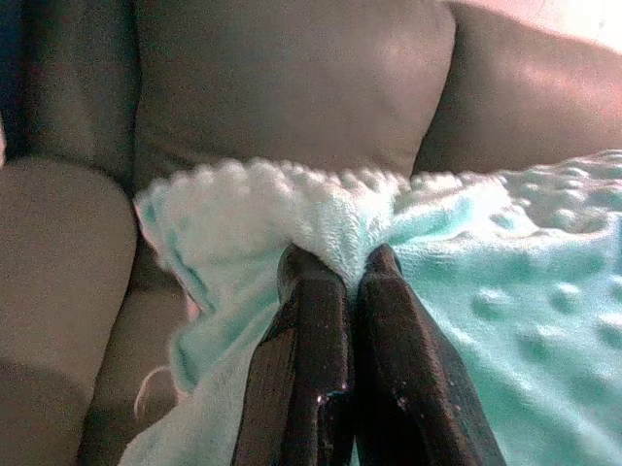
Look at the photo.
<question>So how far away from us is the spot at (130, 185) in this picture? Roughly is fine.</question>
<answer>The spot at (130, 185) sits about 26 in away.</answer>
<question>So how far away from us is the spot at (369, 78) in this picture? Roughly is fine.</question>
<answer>The spot at (369, 78) sits about 26 in away.</answer>
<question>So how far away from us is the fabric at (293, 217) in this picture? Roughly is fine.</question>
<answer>The fabric at (293, 217) sits about 4 in away.</answer>
